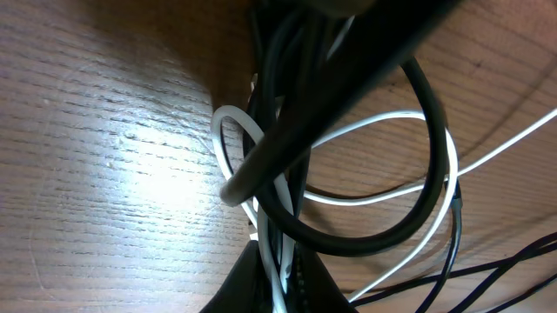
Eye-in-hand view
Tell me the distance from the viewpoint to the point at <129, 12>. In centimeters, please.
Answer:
7.7 centimeters from the camera.
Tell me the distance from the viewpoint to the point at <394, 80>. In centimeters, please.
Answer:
10.9 centimeters from the camera.
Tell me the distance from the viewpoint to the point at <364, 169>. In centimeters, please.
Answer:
13.2 centimeters from the camera.
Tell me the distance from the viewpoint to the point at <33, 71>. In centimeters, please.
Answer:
7.9 centimeters from the camera.
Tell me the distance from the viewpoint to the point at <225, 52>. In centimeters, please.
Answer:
8.9 centimeters from the camera.
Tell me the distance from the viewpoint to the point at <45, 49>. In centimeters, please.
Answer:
7.7 centimeters from the camera.
